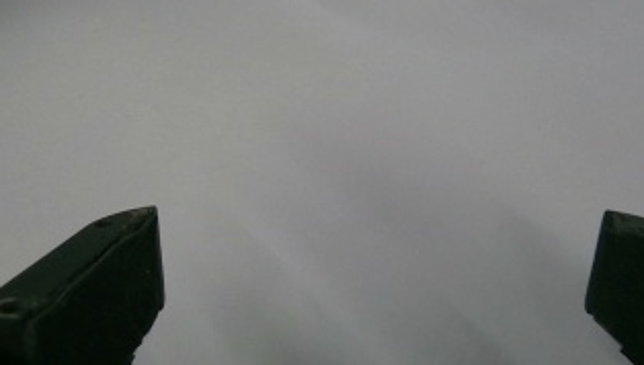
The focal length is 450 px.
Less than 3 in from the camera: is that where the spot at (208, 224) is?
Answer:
No.
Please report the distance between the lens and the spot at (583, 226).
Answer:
About 13 cm.
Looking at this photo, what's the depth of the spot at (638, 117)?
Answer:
About 16 cm.
